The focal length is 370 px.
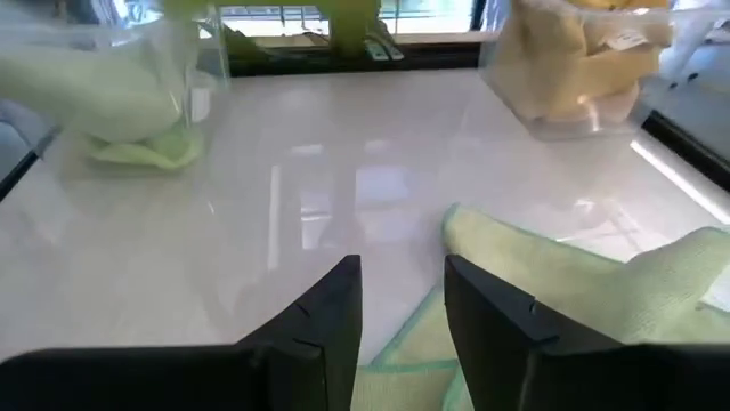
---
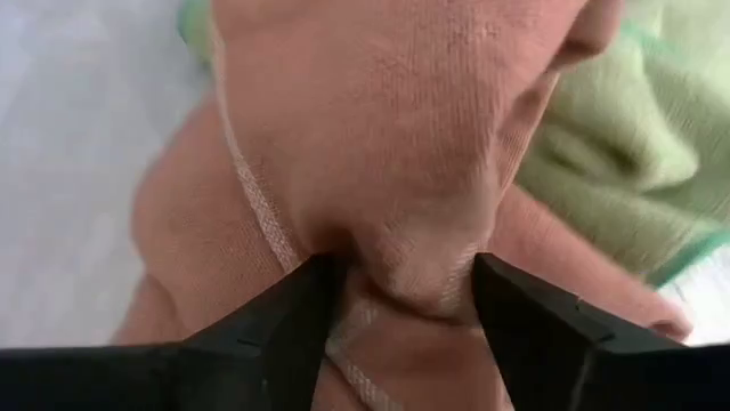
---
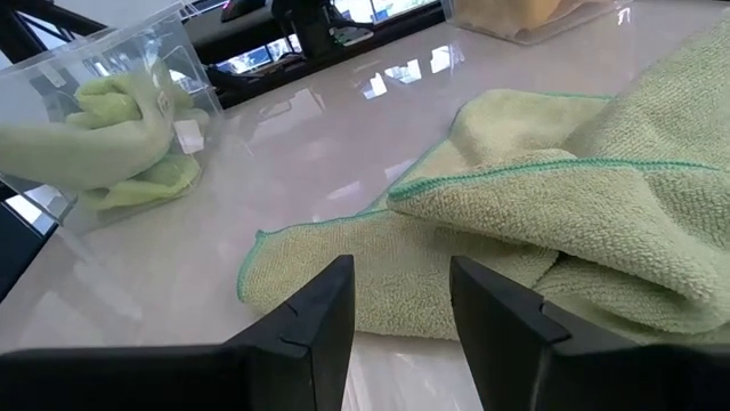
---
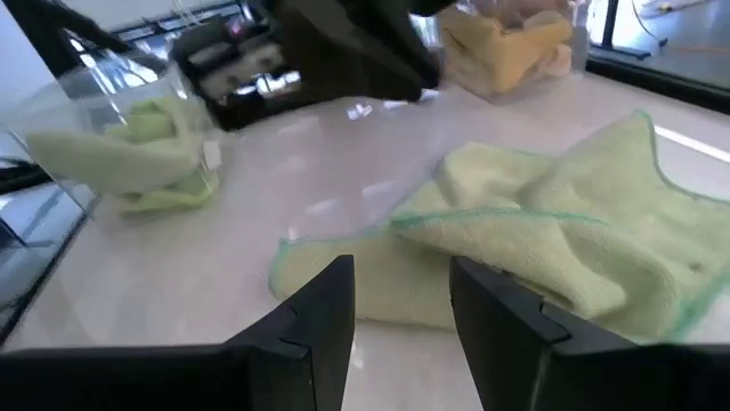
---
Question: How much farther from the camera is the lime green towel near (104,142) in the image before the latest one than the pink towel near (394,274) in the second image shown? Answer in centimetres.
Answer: 23.7 cm

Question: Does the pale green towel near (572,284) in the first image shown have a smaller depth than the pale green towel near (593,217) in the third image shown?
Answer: no

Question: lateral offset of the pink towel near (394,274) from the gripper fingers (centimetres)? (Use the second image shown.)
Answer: 0.4 cm to the left

